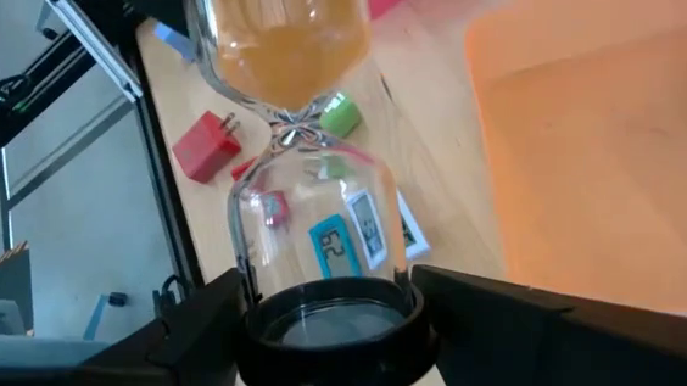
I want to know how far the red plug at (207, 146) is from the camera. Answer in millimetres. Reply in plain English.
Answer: The red plug at (207, 146) sits about 381 mm away.
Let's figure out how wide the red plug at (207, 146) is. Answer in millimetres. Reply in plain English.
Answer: roughly 65 mm
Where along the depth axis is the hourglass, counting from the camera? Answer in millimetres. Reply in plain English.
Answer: Close to 76 mm.
